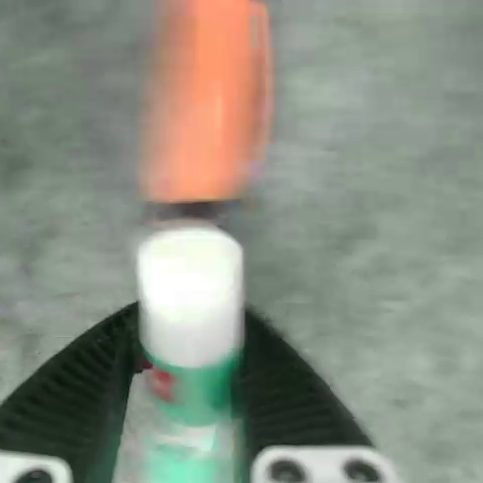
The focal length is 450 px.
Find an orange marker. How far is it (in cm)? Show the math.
Pixel: (210, 106)
Edge pixels: (151, 96), (270, 108)
Size in the image = sqrt((270 - 151)**2 + (108 - 96)**2) = 120 px
Physical size ~ 2.7 cm
Distance from the camera = focal length * physical size / size in the image = 450 * 2.7 / 120 = 10.1 cm
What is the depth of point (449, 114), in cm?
10.5
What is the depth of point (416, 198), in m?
0.113
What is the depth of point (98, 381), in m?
0.096
